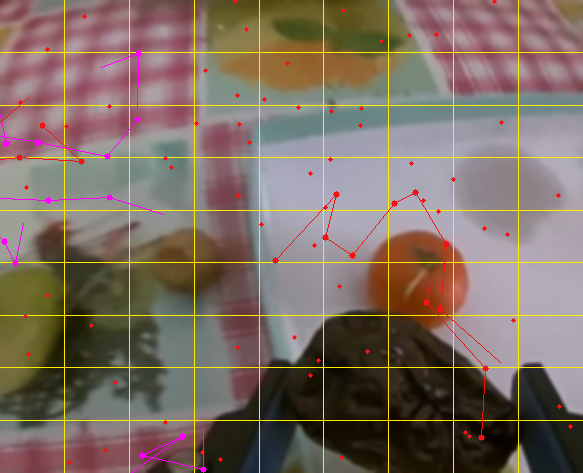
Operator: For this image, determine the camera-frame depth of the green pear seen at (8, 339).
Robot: 5.7 inches
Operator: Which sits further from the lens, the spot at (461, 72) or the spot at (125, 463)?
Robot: the spot at (461, 72)
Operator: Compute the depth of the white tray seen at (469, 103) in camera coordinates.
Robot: 7.4 inches
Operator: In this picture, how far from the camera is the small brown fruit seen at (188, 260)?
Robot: 6.6 inches
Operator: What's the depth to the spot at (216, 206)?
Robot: 7.8 inches
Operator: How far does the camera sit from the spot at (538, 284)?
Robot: 7.1 inches
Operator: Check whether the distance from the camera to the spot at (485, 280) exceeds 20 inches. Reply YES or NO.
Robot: NO
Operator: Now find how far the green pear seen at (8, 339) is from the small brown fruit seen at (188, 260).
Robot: 2.9 inches
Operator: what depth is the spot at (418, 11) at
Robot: 10.0 inches
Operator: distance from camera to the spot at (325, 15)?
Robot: 9.8 inches
